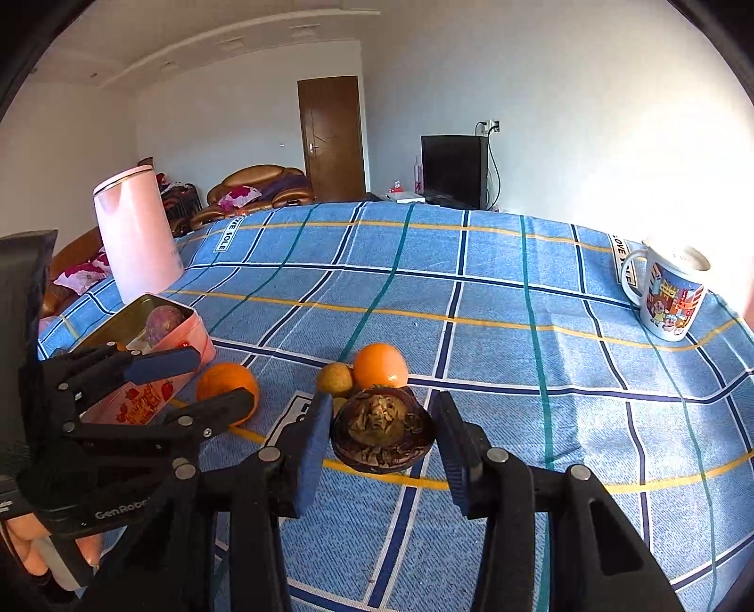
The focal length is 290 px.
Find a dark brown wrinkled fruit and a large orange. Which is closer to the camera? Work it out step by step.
Dark brown wrinkled fruit: pixel (381, 432), depth ≈ 10.3 cm
Large orange: pixel (378, 364), depth ≈ 18.3 cm
Depths: 10.3 < 18.3
Closer to the camera: dark brown wrinkled fruit
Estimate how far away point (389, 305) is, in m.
0.288
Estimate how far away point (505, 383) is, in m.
0.194
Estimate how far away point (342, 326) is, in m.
0.264
